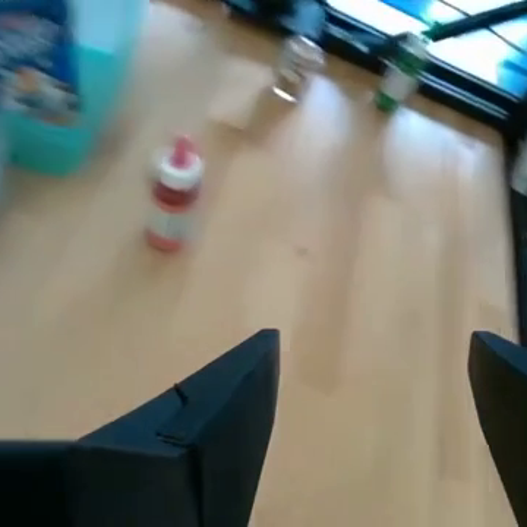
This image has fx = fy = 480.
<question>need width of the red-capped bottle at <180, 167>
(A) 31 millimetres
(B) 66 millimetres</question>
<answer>A</answer>
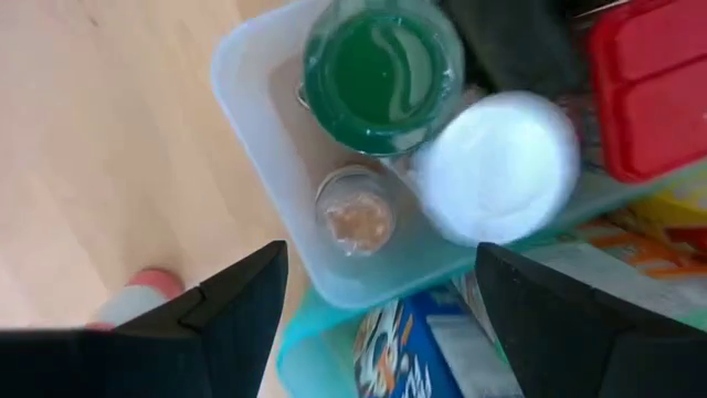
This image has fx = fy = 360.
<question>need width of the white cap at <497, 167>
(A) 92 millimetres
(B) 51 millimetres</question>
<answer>B</answer>
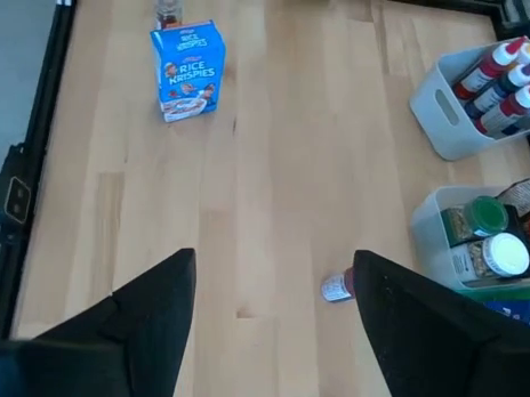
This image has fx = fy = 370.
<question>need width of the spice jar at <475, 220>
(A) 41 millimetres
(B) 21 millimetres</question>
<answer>A</answer>
